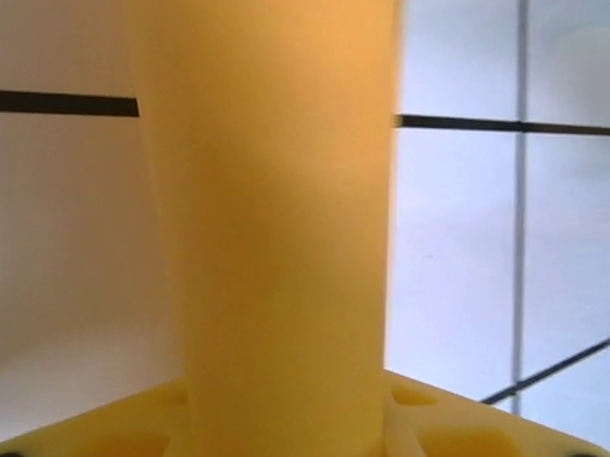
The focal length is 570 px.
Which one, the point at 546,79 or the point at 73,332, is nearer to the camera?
the point at 73,332

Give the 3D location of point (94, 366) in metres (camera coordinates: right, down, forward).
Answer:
(-0.042, 0.028, 0.114)

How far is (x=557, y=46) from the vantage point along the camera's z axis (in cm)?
22.3

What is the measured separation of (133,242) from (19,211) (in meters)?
0.023

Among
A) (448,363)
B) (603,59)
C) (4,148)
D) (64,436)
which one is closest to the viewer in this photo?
(64,436)

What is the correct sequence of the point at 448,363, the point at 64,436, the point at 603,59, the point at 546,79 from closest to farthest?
1. the point at 64,436
2. the point at 448,363
3. the point at 546,79
4. the point at 603,59

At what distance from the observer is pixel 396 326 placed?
17.3 centimetres

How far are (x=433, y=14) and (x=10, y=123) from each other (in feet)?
0.418

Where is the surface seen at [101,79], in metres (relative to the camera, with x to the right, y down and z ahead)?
(-0.040, -0.030, 0.109)

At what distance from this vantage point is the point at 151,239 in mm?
119

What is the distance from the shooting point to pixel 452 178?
0.185 meters

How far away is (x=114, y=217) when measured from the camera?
113 mm

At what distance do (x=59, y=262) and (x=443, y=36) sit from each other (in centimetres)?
13.3

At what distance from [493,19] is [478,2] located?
10mm

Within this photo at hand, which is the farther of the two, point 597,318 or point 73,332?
point 597,318

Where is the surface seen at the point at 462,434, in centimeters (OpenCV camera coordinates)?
(1.9, 2.5, 7.2)

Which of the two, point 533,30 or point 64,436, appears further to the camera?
point 533,30

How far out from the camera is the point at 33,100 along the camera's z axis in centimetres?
10.1

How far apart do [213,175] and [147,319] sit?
7.9cm

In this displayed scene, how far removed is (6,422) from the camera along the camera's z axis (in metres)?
0.104

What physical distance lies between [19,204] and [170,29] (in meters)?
0.070

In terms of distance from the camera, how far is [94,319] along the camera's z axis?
4.44 inches

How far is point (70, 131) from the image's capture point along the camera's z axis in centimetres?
10.6
